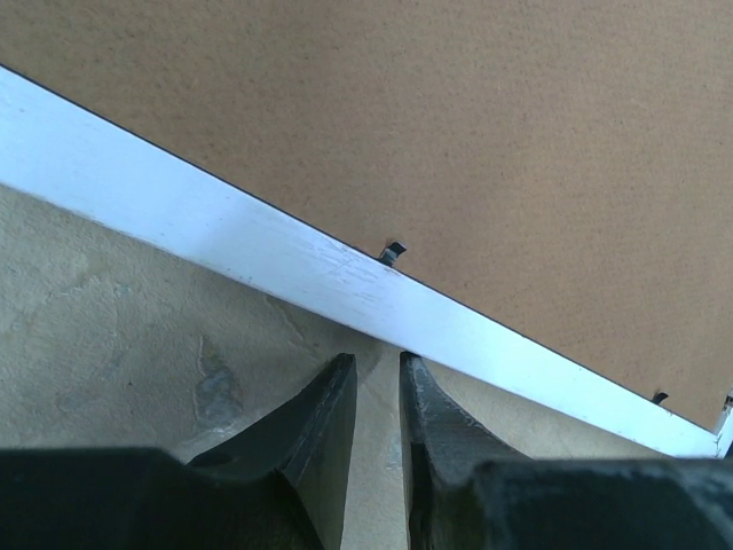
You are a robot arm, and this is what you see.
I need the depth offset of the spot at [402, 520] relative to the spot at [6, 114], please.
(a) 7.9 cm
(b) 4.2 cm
(a)
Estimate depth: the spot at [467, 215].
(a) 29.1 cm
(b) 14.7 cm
(b)
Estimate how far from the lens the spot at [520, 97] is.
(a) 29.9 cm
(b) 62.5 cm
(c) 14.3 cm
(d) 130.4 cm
(c)
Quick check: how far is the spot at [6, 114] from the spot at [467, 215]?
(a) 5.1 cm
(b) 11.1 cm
(b)
